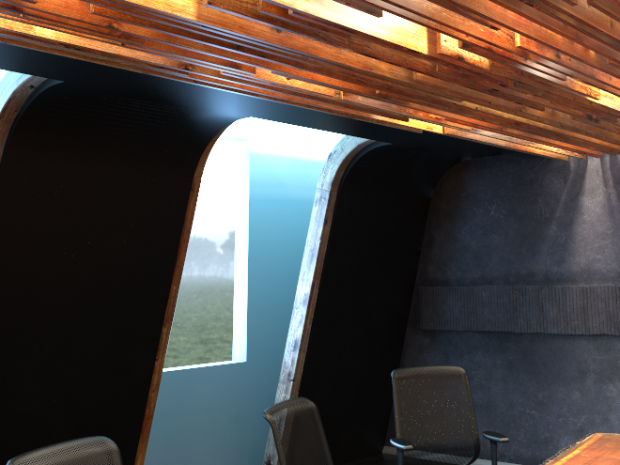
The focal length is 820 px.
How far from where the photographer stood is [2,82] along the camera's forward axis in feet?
17.4

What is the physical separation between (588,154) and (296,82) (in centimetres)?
385

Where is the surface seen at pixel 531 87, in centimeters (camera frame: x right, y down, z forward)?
(131, -84, 474)

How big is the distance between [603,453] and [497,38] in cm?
265

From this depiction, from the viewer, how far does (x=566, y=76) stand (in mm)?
4622

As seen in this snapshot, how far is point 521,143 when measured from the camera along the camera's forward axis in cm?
678

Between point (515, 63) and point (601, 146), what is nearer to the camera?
point (515, 63)

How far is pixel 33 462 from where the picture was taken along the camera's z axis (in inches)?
133

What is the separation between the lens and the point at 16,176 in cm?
553

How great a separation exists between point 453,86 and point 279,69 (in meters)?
1.10

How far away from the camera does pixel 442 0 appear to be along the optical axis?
10.4 ft

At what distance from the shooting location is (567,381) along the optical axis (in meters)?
7.91

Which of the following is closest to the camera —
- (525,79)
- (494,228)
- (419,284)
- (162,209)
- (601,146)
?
(525,79)

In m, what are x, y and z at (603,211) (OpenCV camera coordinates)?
(2.77, -0.18, 7.67)

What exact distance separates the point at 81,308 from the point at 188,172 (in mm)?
1244

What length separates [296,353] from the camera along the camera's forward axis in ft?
26.3

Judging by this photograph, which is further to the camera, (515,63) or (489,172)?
(489,172)

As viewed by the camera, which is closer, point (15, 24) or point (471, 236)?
point (15, 24)

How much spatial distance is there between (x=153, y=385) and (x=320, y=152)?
365cm

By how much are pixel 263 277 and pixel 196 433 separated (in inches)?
63.7

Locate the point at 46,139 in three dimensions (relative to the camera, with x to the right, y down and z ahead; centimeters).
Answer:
(-174, -62, 557)

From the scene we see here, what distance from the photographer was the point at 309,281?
7941mm

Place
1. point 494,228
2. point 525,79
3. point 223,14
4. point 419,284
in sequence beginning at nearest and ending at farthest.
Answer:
point 223,14 → point 525,79 → point 494,228 → point 419,284
